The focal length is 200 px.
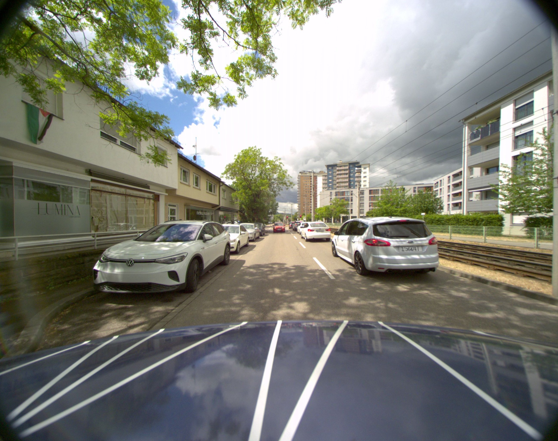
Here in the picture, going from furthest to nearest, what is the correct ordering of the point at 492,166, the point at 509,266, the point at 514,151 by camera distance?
the point at 492,166 → the point at 514,151 → the point at 509,266

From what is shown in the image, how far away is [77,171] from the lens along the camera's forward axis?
27.0 ft

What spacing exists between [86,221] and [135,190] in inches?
126

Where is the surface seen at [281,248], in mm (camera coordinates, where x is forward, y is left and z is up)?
(11957, -91, -1597)

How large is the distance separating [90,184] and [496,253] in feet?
65.8

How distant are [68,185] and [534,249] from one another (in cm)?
2149

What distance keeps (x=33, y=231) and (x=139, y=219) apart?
488 centimetres

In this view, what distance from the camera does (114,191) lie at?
9791 millimetres

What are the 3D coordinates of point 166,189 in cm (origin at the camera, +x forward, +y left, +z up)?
(1372, 796, 233)

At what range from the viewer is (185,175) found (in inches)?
652

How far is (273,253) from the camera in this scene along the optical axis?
10.2 meters

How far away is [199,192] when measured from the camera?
60.7ft

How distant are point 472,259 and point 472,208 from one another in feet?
68.4

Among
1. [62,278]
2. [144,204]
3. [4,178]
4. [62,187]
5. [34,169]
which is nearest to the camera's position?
[62,278]

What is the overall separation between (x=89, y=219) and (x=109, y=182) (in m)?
2.13

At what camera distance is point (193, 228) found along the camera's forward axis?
18.2ft

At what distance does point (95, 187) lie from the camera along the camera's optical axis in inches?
345

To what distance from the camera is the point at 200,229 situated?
5511 millimetres

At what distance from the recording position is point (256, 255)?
9820mm

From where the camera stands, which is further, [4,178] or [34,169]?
[34,169]

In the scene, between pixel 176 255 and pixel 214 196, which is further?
pixel 214 196

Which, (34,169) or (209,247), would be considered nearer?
(209,247)

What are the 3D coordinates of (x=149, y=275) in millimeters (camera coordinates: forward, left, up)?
(3630, 2427, -984)
